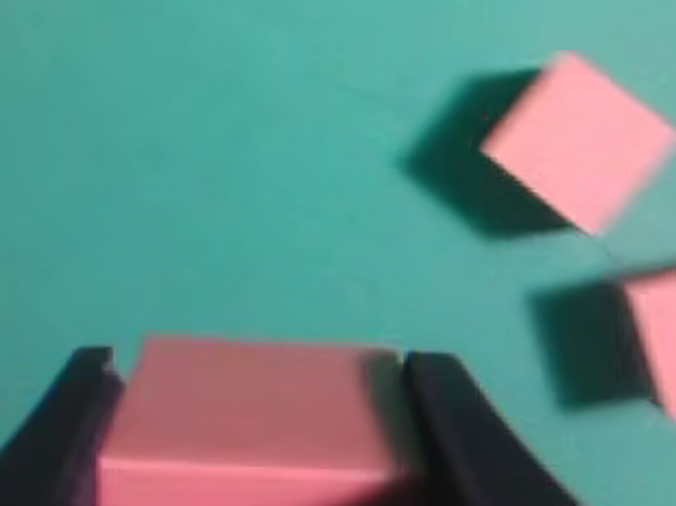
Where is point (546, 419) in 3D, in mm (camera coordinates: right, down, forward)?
(50, 40, 274)

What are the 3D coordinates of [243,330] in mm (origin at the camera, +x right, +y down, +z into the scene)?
(-24, 20, 278)

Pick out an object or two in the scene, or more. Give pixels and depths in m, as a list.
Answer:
- diamond [583, 140]: 0.239 m
- held cube [251, 470]: 0.095 m

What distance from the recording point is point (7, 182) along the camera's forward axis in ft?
0.919

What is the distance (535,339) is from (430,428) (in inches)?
6.92

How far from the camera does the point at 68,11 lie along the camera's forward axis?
0.276m

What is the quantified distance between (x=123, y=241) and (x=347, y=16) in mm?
83

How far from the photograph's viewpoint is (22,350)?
28.2cm

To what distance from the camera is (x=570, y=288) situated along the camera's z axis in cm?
27.1

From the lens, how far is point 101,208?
0.915 ft

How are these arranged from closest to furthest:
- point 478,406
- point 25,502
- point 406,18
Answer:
point 25,502, point 478,406, point 406,18

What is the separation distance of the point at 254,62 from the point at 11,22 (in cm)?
6.7

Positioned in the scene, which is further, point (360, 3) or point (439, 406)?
point (360, 3)

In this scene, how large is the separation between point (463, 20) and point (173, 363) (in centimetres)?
17.6

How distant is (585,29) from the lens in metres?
0.265

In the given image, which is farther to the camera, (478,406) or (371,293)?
(371,293)

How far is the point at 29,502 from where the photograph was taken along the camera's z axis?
86 mm

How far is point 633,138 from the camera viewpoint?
0.782ft
